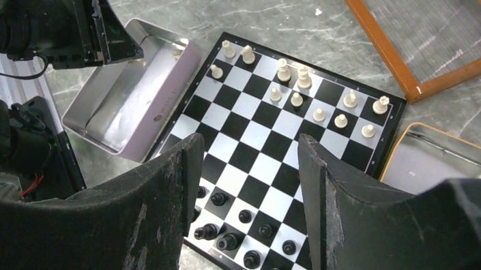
Which is closest to the pincers, the board @ (x=249, y=126) or the metal tray @ (x=125, y=101)?
the board
How far should you strafe to line up with the pawn @ (x=247, y=53)?
left: 0.6 inches
How far forward must the end effector still travel before its fingertips draw even with the pawn @ (x=247, y=53)?
about 9.5 inches
